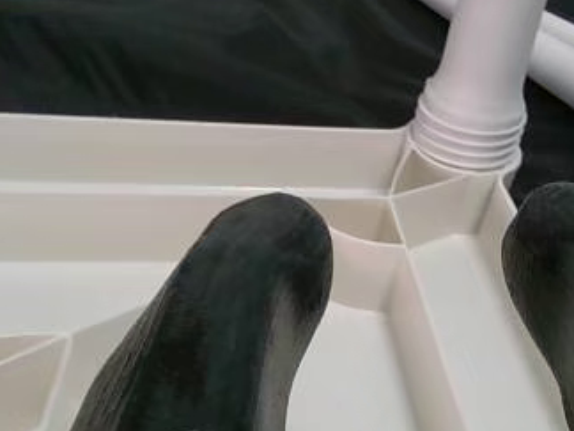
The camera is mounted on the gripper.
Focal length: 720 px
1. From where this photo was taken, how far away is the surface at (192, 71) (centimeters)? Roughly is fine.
43 cm
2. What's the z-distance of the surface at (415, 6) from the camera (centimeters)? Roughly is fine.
58 cm
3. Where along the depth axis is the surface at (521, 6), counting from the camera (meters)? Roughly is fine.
0.26 m
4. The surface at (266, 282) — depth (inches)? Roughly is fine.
3 in
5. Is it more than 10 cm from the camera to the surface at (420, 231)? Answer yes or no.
Yes
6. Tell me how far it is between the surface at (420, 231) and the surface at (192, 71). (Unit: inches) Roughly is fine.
8 in
